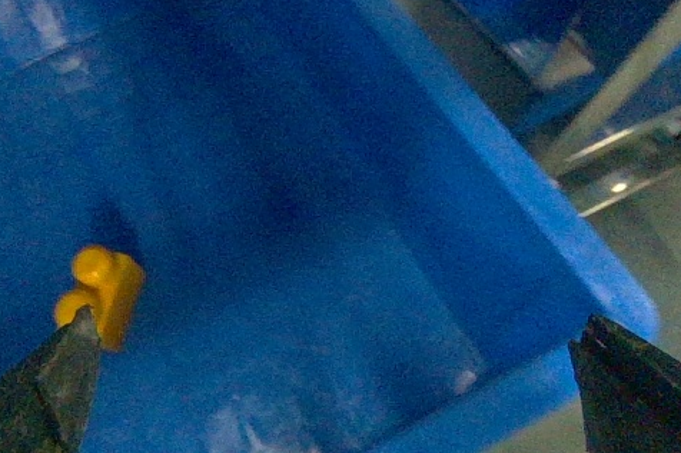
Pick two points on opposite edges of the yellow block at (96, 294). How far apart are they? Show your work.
Actual span ≈ 4.4 cm
Endpoints: (75, 286), (133, 308)
Apparent span = √((133 − 75)² + (308 − 286)²) = 62 px
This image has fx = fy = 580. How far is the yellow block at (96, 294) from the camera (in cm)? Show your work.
Distance = focal length × actual span ÷ apparent span = 580 × 4.4 ÷ 62 = 41.2 cm
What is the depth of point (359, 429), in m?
0.365
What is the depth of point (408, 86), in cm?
28.5
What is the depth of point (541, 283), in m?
0.252
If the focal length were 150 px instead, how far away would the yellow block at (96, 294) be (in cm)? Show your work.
Distance = focal length × actual span ÷ apparent span = 150 × 4.4 ÷ 62 = 10.6 cm
